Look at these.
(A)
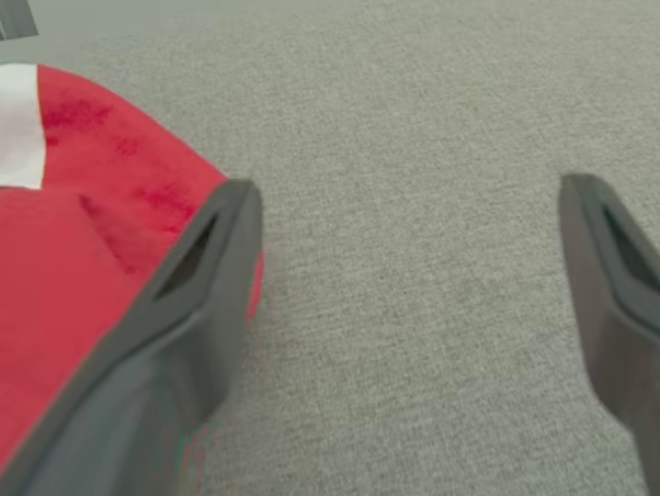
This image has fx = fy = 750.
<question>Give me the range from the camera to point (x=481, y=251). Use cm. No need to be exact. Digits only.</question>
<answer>28</answer>
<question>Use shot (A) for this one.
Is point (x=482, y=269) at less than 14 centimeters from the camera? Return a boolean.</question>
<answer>false</answer>
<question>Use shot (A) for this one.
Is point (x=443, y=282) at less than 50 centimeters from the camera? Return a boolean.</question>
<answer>true</answer>
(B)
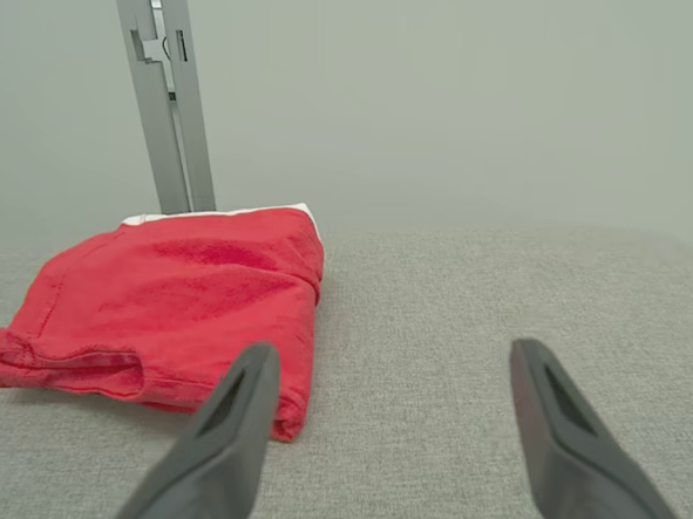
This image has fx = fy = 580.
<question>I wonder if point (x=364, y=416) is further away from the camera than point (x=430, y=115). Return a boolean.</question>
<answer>false</answer>
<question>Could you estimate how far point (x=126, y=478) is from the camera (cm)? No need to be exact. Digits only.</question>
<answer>25</answer>
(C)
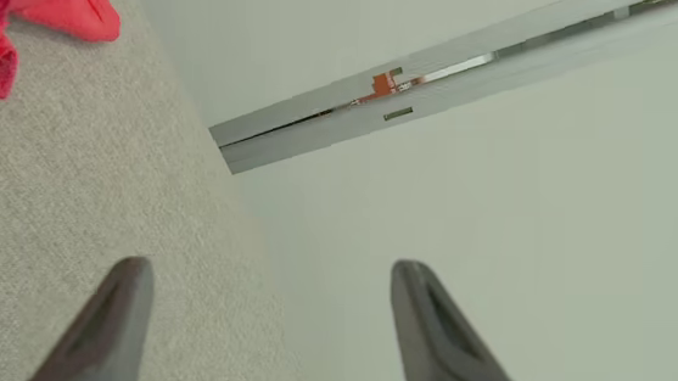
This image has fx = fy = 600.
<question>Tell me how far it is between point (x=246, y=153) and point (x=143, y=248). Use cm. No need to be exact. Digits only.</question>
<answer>51</answer>
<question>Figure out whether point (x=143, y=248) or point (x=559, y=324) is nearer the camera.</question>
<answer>point (x=143, y=248)</answer>
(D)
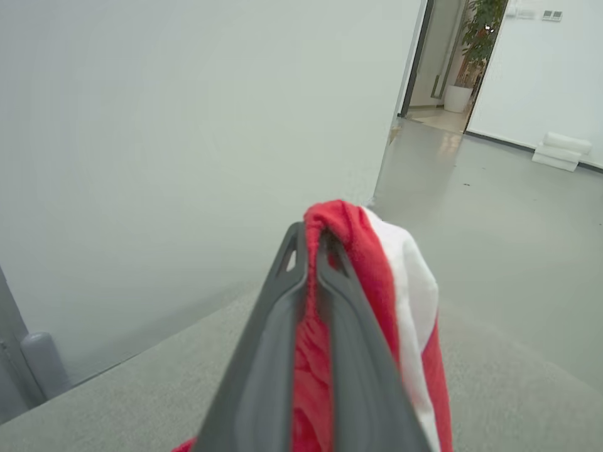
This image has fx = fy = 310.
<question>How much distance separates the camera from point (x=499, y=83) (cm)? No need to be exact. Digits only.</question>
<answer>288</answer>
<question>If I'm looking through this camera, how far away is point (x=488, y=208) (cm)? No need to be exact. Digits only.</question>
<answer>180</answer>
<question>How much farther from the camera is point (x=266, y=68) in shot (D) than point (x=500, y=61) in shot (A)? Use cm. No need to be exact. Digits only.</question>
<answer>19</answer>
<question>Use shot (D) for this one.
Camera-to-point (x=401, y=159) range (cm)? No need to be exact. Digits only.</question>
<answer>249</answer>
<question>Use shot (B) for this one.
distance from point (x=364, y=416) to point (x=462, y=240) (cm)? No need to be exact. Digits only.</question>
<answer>24</answer>
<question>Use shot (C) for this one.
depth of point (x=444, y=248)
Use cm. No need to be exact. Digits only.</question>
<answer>85</answer>
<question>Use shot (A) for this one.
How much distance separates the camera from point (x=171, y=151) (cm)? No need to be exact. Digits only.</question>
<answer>27</answer>
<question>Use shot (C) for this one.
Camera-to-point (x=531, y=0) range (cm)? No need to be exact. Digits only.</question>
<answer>69</answer>
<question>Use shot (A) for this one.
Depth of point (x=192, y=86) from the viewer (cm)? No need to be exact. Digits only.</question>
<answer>38</answer>
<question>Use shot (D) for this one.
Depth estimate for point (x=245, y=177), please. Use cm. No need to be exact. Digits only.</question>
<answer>66</answer>
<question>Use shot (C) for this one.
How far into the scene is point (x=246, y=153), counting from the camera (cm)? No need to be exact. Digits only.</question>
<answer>78</answer>
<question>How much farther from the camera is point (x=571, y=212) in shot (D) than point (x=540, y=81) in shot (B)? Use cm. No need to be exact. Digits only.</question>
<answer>109</answer>
